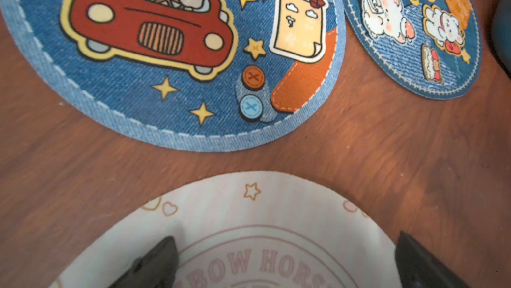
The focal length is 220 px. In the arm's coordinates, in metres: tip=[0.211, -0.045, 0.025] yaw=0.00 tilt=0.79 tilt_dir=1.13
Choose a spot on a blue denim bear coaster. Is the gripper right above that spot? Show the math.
Blue denim bear coaster: pixel (175, 18)
Spot straight below the gripper: (274, 231)
Offset right in the picture ~ -0.055 m
Offset up in the picture ~ 0.098 m
Picture right, in the arm's axes = (cos(yaw), sin(yaw)) = (cos(0.00), sin(0.00)) = (1.000, 0.000)
Picture up, in the arm's axes = (-sin(yaw), cos(yaw)) = (0.000, 1.000)
Move = offset right * picture right + offset up * picture up = -0.055 * (1.000, 0.000) + 0.098 * (0.000, 1.000) = (-0.055, 0.098) m
New position = tip + move = (0.211, -0.045) + (-0.055, 0.098) = (0.156, 0.053) m
Length of the move = sqrt((-0.055)**2 + 0.098**2) = 0.112 m
Lined up (within 0.02 m)? 0.112 >= 0.02, so no
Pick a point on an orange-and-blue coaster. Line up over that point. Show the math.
Orange-and-blue coaster: pixel (410, 14)
Spot straight below the gripper: (274, 231)
Offset right in the picture ~ 0.118 m
Offset up in the picture ~ 0.148 m
Picture right, in the arm's axes = (cos(yaw), sin(yaw)) = (cos(0.00), sin(0.00)) = (1.000, 0.000)
Picture up, in the arm's axes = (-sin(yaw), cos(yaw)) = (0.000, 1.000)
Move = offset right * picture right + offset up * picture up = 0.118 * (1.000, 0.000) + 0.148 * (0.000, 1.000) = (0.118, 0.148) m
New position = tip + move = (0.211, -0.045) + (0.118, 0.148) = (0.329, 0.103) m
Length of the move = sqrt(0.118**2 + 0.148**2) = 0.189 m
Lined up before moving (within 0.02 m)? 0.189 >= 0.02, so no
